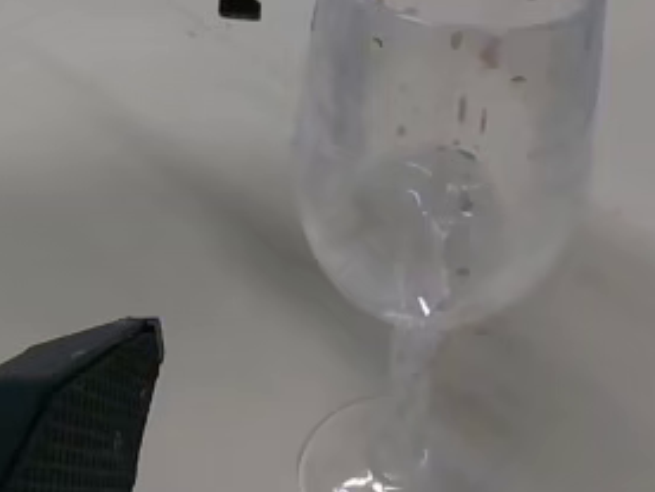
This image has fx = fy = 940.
Prompt: Could you estimate how far the spot at <243, 196> is from the camera in cm? No need to be exact. Answer in JSON.
Response: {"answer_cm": 40}

Prompt: Could you check which is nearer to the camera, the spot at <421, 32> or the spot at <316, 134>? Answer in JSON.
Response: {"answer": "spot at <421, 32>"}

Prompt: Camera distance of the spot at <537, 139> in cm? No need to be exact. Answer in JSON.
Response: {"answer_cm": 19}

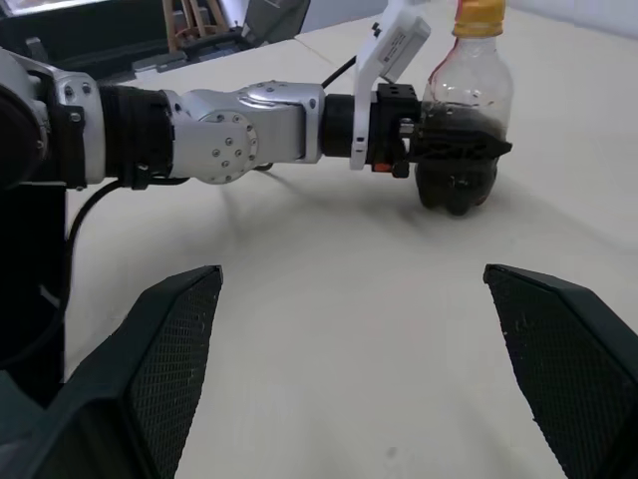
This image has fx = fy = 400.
Prompt: Could you estimate how far the spot at <492, 135> is from the camera in cm? No need to be exact. Answer in JSON.
Response: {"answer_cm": 28}

Prompt: Could you check which is nearer to the camera, the bottle seen at <462, 121> or the spot at <53, 109>? Answer in JSON.
Response: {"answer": "spot at <53, 109>"}

Prompt: Camera distance of the spot at <383, 76> in cm? No need to be exact. Answer in JSON.
Response: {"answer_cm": 28}

